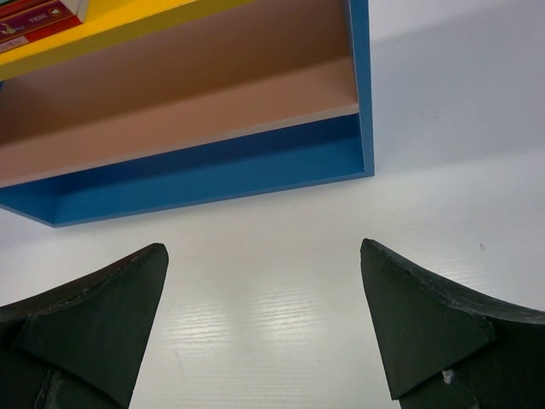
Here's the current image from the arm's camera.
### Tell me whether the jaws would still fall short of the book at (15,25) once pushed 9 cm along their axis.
yes

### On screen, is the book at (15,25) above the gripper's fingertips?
yes

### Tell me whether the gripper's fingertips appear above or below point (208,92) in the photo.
below

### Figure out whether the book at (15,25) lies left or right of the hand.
left

